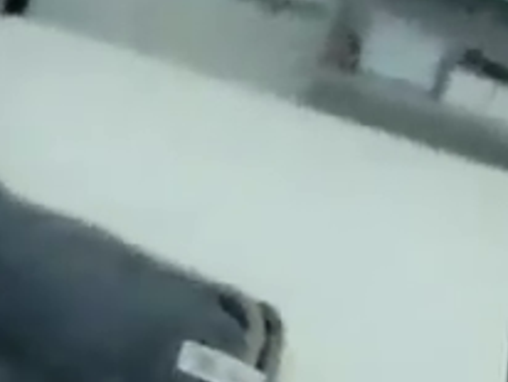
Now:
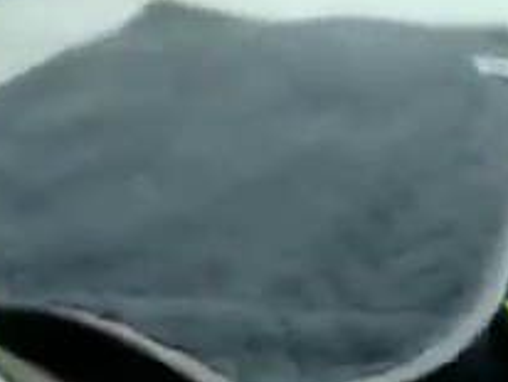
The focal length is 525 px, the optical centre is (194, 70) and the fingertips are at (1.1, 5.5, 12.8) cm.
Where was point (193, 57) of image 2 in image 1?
out of view
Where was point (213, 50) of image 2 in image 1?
out of view
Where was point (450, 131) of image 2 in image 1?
out of view
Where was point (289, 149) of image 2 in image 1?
out of view
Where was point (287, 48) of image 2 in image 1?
[13, 259]
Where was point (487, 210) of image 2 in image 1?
out of view
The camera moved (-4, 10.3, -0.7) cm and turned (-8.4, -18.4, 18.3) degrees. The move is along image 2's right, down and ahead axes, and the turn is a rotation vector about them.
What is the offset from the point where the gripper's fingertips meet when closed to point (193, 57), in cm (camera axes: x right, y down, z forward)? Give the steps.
Match in image 1: out of view, so can't triangulate
Depth: about 36.3 cm
Right of the camera = (x - centre x) * depth / focal length = (193 - 194) * 36.3 / 525 = -0.1 cm
Down from the camera = (y - centre y) * depth / focal length = (57 - 70) * 36.3 / 525 = -0.9 cm
Offset = (right, down, depth) - fingertips = (-0.1, -0.9, 36.3) - (1.1, 5.5, 12.8) = (-1.2, -6.4, 23.5) cm
Between the fingers? no
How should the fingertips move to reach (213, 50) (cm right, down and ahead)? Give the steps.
Match in image 1: out of view, so can't triangulate
Depth: about 36.7 cm
Right of the camera = (x - centre x) * depth / focal length = (213 - 194) * 36.7 / 525 = 1.3 cm
Down from the camera = (y - centre y) * depth / focal length = (50 - 70) * 36.7 / 525 = -1.4 cm
Offset = (right, down, depth) - fingertips = (1.3, -1.4, 36.7) - (1.1, 5.5, 12.8) = (0.2, -6.9, 23.9) cm
Between the fingers? no
